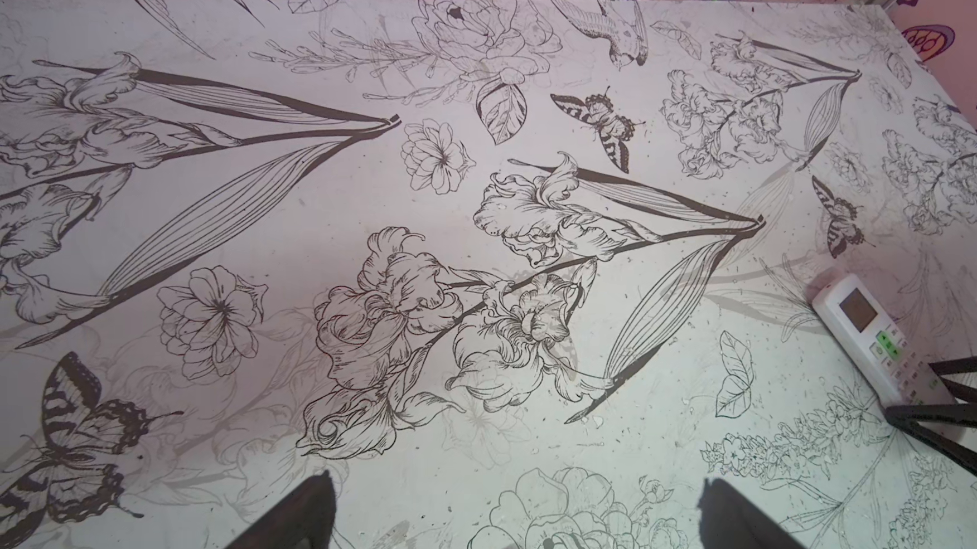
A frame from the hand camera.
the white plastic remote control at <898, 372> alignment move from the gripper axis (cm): right: 32.3 / down: 11.2
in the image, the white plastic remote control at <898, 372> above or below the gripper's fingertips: above
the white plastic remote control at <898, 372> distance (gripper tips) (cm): 38.8
